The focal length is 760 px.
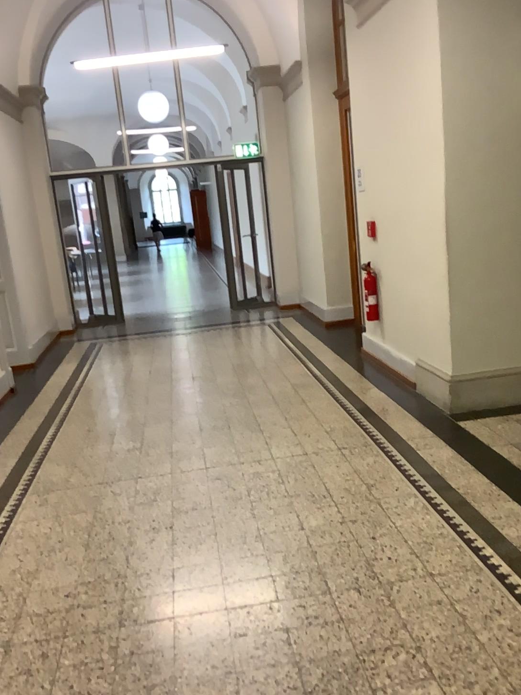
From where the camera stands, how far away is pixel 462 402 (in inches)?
193

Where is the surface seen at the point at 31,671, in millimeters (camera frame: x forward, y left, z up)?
(2573, 779, -1103)

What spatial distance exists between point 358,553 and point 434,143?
9.19 ft

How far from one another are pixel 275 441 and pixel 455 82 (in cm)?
251

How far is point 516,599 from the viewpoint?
2686 millimetres

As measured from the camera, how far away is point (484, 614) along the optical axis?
2620mm

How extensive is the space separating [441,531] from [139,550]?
1.35m

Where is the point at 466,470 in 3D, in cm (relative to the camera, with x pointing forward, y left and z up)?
(399, -109, -65)

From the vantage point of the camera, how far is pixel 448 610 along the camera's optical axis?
8.76 feet

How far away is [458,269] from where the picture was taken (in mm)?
4854

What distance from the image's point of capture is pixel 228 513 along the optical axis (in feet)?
12.3

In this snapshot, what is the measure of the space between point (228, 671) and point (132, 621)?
0.53m

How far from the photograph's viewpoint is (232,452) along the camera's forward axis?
463 cm

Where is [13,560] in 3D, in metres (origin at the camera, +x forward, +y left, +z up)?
(3.46, 1.12, -0.97)

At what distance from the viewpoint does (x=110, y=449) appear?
16.2 ft

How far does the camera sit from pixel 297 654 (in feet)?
8.27
